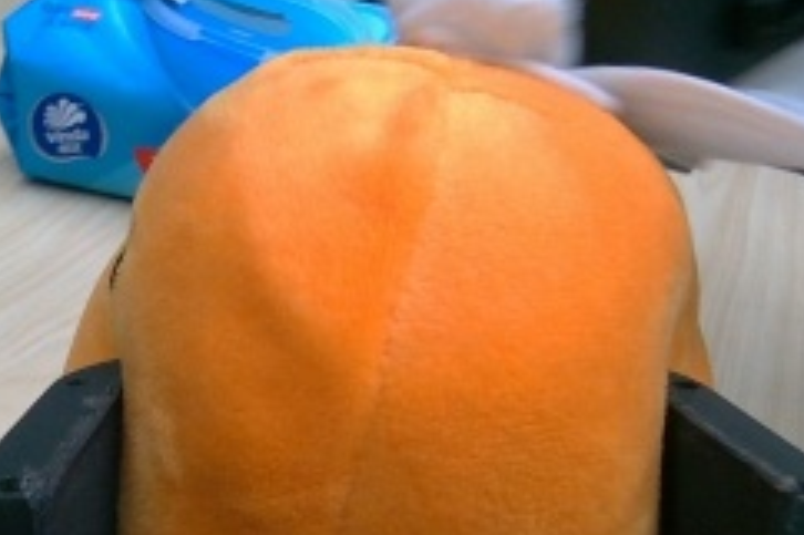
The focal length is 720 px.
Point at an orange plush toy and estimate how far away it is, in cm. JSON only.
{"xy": [390, 314], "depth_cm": 7.2}
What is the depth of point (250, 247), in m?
0.075
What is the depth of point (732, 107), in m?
0.098
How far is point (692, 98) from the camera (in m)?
0.098
